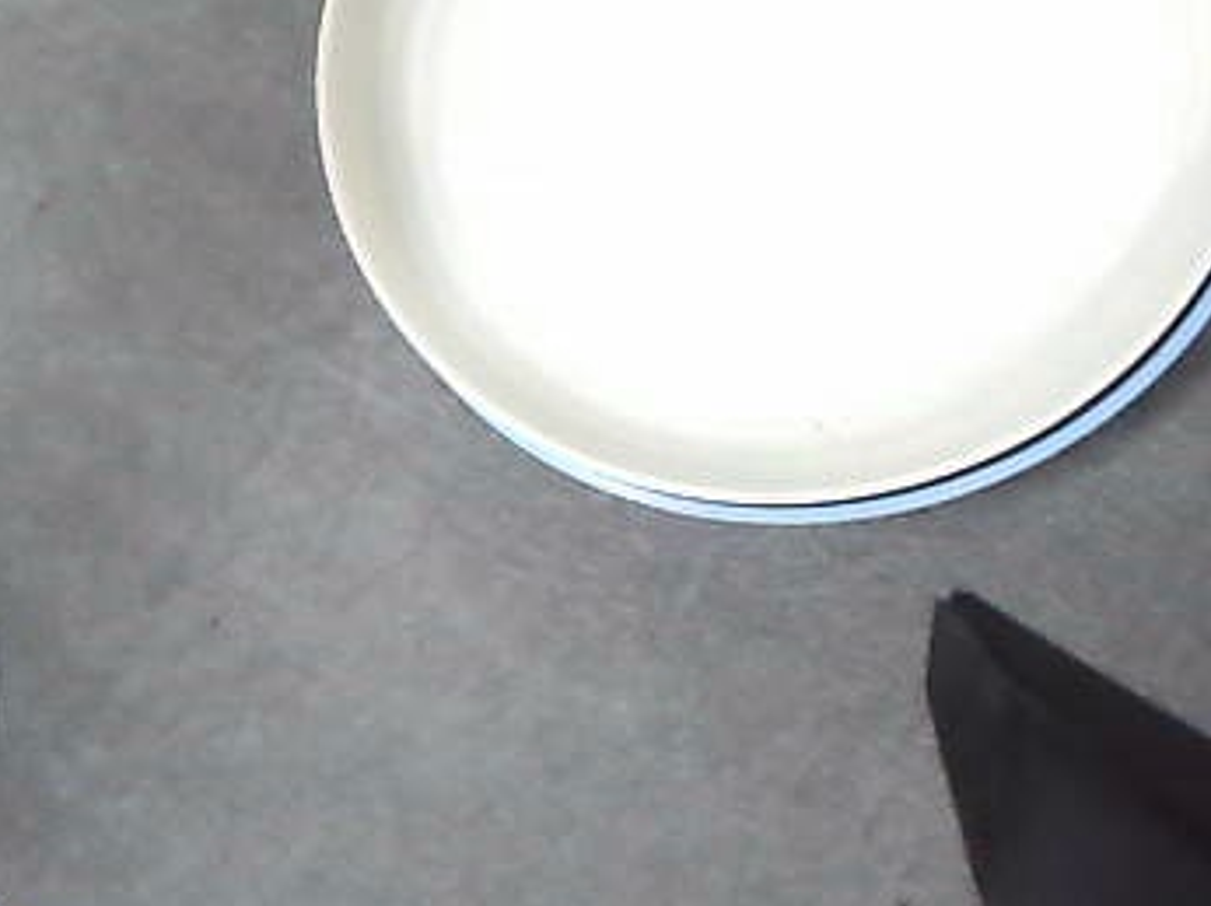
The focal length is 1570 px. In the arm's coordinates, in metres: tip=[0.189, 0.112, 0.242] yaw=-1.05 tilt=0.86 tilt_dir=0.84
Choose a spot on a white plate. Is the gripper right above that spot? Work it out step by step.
White plate: pixel (799, 50)
Going straight down, the gripper lands at: (824, 868)
Error right in the picture: about 0.011 m
Error up in the picture: about 0.178 m
Picture right, in the arm's axes = (cos(yaw), sin(yaw)) = (cos(-1.05), sin(-1.05)) = (0.498, -0.867)
Picture up, in the arm's axes = (-sin(yaw), cos(yaw)) = (0.867, 0.498)
Move = error right * picture right + error up * picture up = 0.011 * (0.498, -0.867) + 0.178 * (0.867, 0.498) = (0.160, 0.079) m
Target = tip + move = (0.189, 0.112) + (0.160, 0.079) = (0.349, 0.191) m
Distance to move = sqrt(0.160^2 + 0.079^2) = 0.178 m
Lined up (within 0.02 m)? 0.178 >= 0.02, so no
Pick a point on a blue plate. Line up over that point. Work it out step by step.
Blue plate: pixel (1009, 466)
Going straight down, the gripper lands at: (824, 868)
Error right in the picture: about 0.044 m
Error up in the picture: about 0.073 m
Picture right, in the arm's axes = (cos(yaw), sin(yaw)) = (cos(-1.05), sin(-1.05)) = (0.498, -0.867)
Picture up, in the arm's axes = (-sin(yaw), cos(yaw)) = (0.867, 0.498)
Move = error right * picture right + error up * picture up = 0.044 * (0.498, -0.867) + 0.073 * (0.867, 0.498) = (0.085, -0.002) m
Target = tip + move = (0.189, 0.112) + (0.085, -0.002) = (0.274, 0.110) m
Distance to move = sqrt(0.085^2 + (-0.002)^2) = 0.085 m
Already lined up (within 0.02 m)? 0.085 >= 0.02, so no
